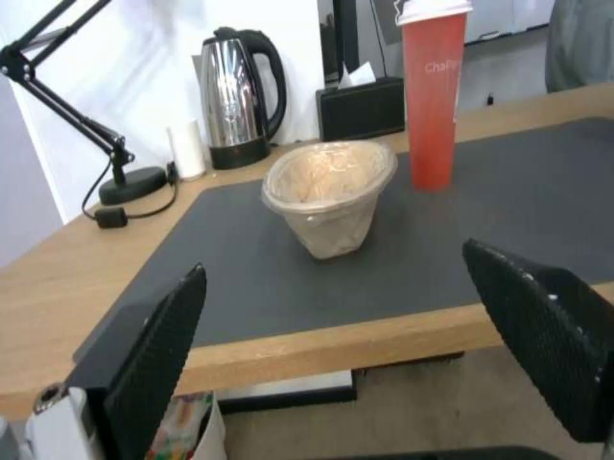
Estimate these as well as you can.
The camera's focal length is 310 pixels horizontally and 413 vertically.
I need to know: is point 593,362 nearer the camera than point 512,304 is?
yes
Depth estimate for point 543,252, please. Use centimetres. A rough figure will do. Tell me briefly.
Point 543,252 lies at roughly 28 centimeters from the camera.
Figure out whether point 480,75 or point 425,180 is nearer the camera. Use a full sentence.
Between point 425,180 and point 480,75, the lens is nearest to point 425,180.
